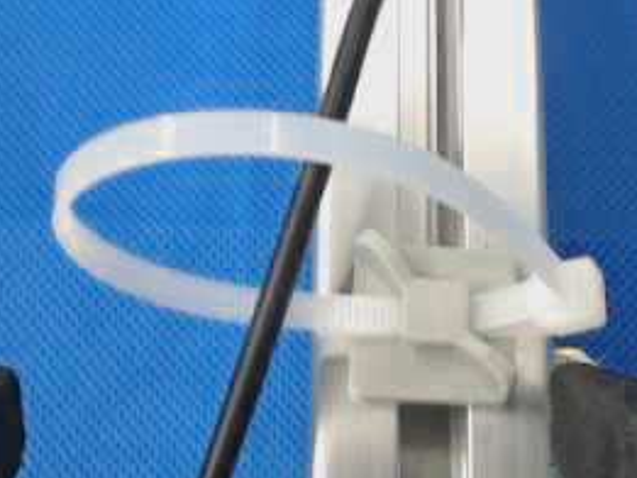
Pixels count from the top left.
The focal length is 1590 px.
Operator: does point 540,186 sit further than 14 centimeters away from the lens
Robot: yep
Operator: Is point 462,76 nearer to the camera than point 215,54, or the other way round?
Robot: point 462,76
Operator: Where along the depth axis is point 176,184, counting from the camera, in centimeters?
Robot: ~23.2 centimeters
